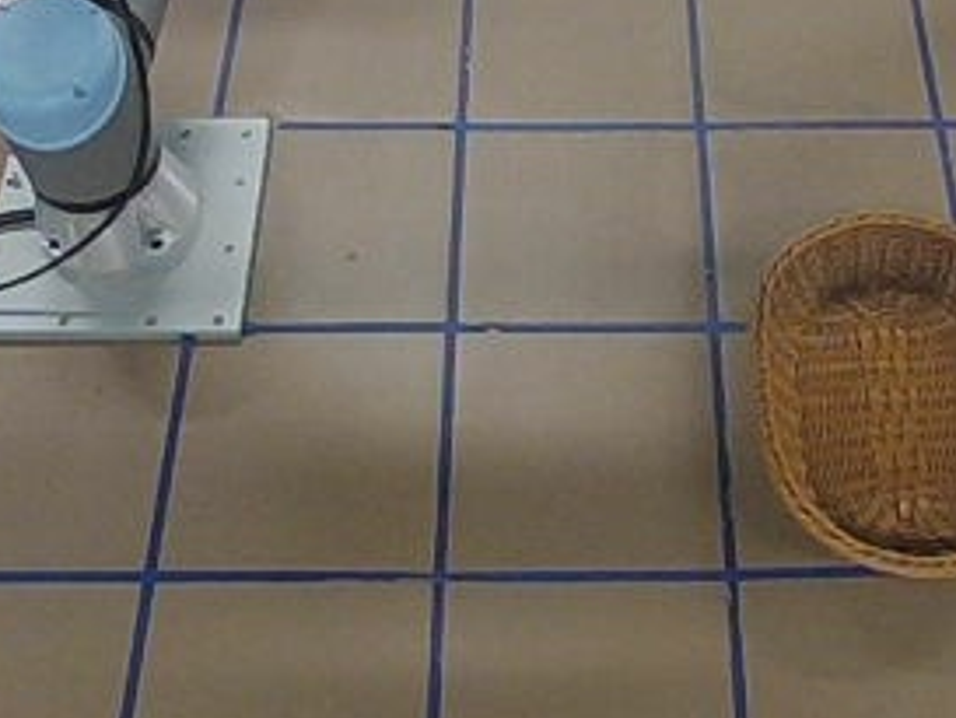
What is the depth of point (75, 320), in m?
1.177
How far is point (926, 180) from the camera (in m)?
1.258
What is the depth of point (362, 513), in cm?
109.0
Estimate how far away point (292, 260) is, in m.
1.223
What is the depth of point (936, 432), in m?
1.103
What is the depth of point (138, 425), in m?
1.136
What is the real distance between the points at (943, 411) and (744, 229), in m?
0.259
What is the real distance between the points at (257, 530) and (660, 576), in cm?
34.1
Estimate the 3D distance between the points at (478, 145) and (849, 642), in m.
0.607
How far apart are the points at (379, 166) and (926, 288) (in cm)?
53.9
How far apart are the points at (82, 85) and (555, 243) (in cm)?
43.7
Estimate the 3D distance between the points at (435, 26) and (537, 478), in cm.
54.3
